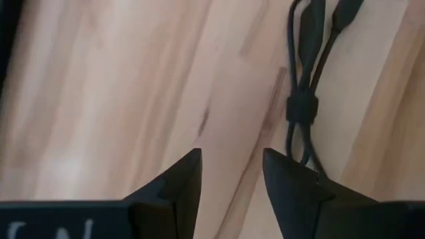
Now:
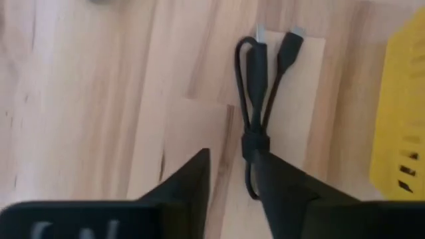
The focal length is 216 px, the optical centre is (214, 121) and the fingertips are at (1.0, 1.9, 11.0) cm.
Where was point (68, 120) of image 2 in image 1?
[126, 71]
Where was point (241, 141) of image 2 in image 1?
[286, 103]
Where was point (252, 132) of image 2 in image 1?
[298, 93]
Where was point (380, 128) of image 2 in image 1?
out of view
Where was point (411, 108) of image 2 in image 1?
out of view
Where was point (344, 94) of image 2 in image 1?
[421, 67]
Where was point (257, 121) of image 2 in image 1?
[305, 81]
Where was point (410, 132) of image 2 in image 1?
out of view
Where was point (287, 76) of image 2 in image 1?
[346, 38]
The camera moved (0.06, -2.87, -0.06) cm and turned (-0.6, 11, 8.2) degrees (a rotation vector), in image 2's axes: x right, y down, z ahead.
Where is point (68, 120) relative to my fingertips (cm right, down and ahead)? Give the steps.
Match in image 1: (126, 71)
Lens distortion: small
Without the rotation = (126, 71) rotated by (0.6, -11, -8.2) degrees = (65, 81)
Shift in y = 81 - 120 = -39 px
Pixels from centre = 81 - 121 = -40 px
Depth = (focal length * move down - pixels from centre * move ahead) / shift = (216 * (-2.87) - (-40) * (-0.06)) / (-39) = (-619.92 - 2.4) / (-39) = -622.32 / (-39) = 16.0 cm
Right of the camera ≈ -11.0 cm
Down from the camera ≈ -0.1 cm
Offset = (right, down, depth) - fingertips = (-11.0, -0.1, 16.0) - (1.0, 1.9, 11.0) = (-12.0, -2.0, 5.0) cm
Between the fingers? no
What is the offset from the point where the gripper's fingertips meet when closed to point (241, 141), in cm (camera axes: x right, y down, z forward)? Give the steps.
Match in image 1: (286, 103)
Lens distortion: small
Without the rotation = (286, 103) rotated by (0.6, -11, -8.2) degrees = (239, 95)
Shift in y = 95 - 141 = -46 px
Pixels from centre = 95 - 121 = -26 px
Depth = (focal length * move down - pixels from centre * move ahead) / shift = (216 * (-2.87) - (-26) * (-0.06)) / (-46) = (-619.92 - 1.56) / (-46) = -621.48 / (-46) = 13.5 cm
Right of the camera = (x - centre x) * depth / focal length = (241 - 214) * 13.5 / 216 = 1.7 cm
Down from the camera = (y - centre y) * depth / focal length = (141 - 121) * 13.5 / 216 = 1.2 cm
Offset = (right, down, depth) - fingertips = (1.7, 1.2, 13.5) - (1.0, 1.9, 11.0) = (0.7, -0.7, 2.5) cm
Between the fingers? no
